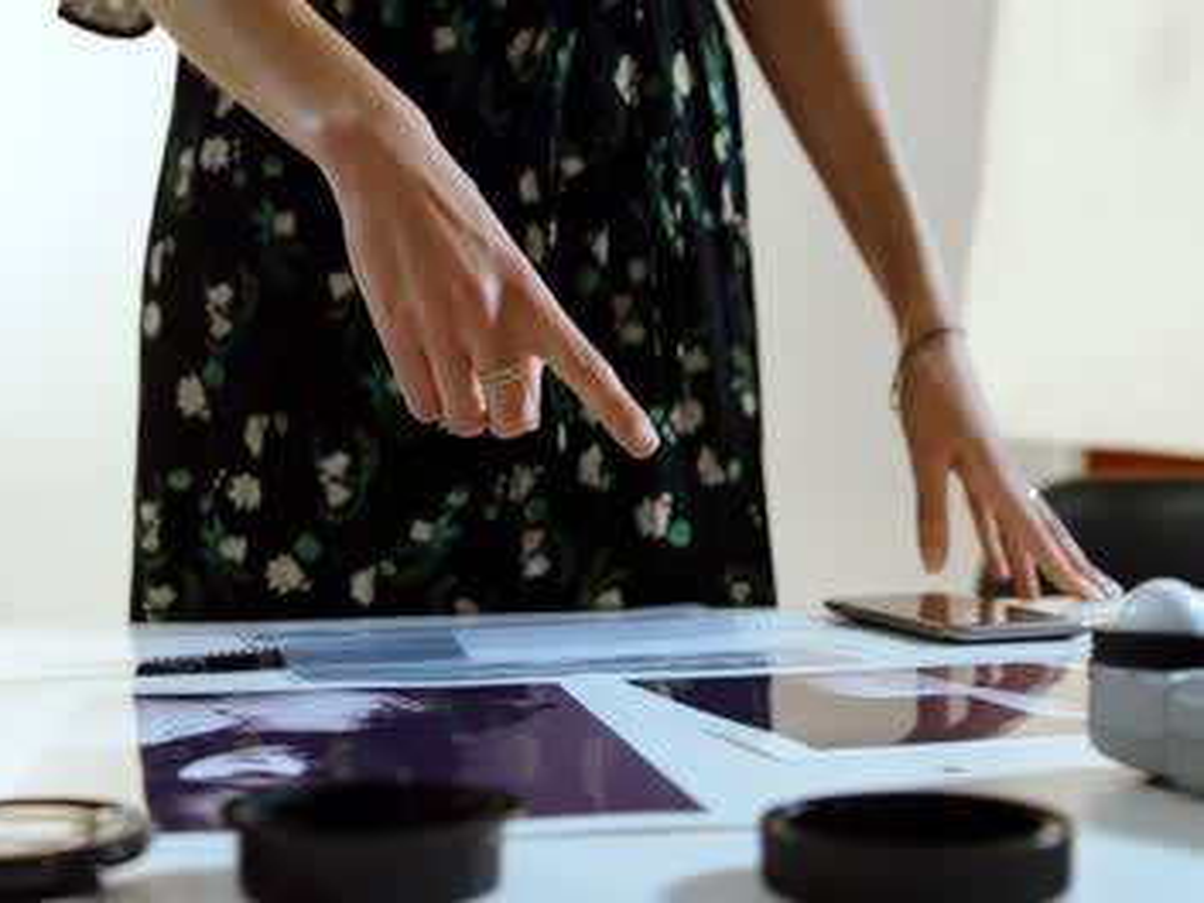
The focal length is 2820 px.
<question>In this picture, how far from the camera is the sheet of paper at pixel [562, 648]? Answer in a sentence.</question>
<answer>The camera sees the sheet of paper at pixel [562, 648] at a depth of 1.52 m.</answer>
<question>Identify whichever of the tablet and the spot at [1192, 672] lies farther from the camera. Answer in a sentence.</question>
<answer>Of the two, the tablet and the spot at [1192, 672], the farther is the tablet.</answer>
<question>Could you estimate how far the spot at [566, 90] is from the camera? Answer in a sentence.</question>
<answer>Seen from the camera, the spot at [566, 90] lies at a depth of 1.83 m.</answer>
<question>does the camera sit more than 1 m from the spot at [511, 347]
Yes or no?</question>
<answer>yes</answer>
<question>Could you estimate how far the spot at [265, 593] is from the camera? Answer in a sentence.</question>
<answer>The depth of the spot at [265, 593] is 1.79 m.</answer>
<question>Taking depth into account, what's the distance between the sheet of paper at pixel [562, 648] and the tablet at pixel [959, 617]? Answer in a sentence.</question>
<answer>The sheet of paper at pixel [562, 648] and the tablet at pixel [959, 617] sit about 0.24 m from each other.</answer>
